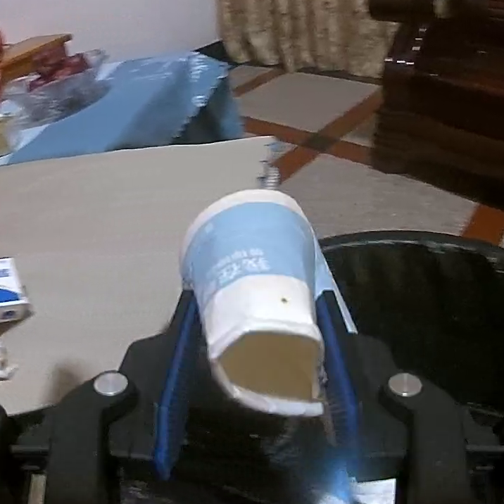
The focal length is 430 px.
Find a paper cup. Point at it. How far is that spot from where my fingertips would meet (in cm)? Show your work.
Where the fingertips would meet: pixel (261, 318), depth: about 12.9 cm
Paper cup: pixel (250, 248), depth: about 11.3 cm
Ahead = object depth - fingertip depth = 11.3 - 12.9 = -1.6 cm
Right of the fingertips: about -0.3 cm
Down from the fingertips: about -2.4 cm
Distance = sqrt(ahead^2 + right^2 + down^2) = sqrt((-1.6)^2 + (-0.3)^2 + (-2.4)^2) = 2.9 cm
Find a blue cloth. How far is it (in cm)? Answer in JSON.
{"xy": [160, 98], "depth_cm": 89.9}
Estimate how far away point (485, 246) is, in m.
0.32
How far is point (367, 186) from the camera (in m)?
1.34
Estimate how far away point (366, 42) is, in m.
2.08
